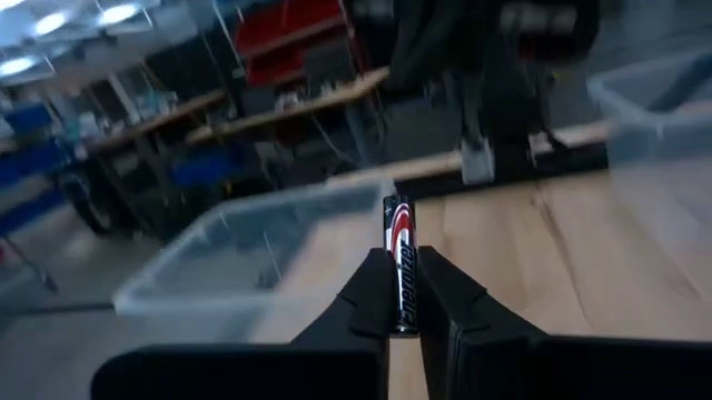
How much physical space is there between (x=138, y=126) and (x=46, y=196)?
4.564ft

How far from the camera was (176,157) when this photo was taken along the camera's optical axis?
3.093m

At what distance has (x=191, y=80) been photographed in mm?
3737

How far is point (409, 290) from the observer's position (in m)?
0.091

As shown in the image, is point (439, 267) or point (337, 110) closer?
point (439, 267)

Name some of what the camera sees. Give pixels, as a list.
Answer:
- clear bin (233,261)

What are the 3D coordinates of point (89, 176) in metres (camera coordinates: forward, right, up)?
(3.125, -2.359, 0.234)

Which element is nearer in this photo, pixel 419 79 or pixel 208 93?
pixel 419 79

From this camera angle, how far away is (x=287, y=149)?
3572 millimetres

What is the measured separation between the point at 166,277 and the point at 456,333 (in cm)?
39.3

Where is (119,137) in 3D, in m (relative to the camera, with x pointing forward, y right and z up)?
(2.801, -1.875, 0.515)

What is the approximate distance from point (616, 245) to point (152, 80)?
4.448 metres

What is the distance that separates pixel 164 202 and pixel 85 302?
0.925m

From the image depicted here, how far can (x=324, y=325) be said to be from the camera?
0.206 feet

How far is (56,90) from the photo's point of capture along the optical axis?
3.885 m

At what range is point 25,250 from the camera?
339.5 cm

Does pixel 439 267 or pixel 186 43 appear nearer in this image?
pixel 439 267

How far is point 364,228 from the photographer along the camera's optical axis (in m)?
0.609
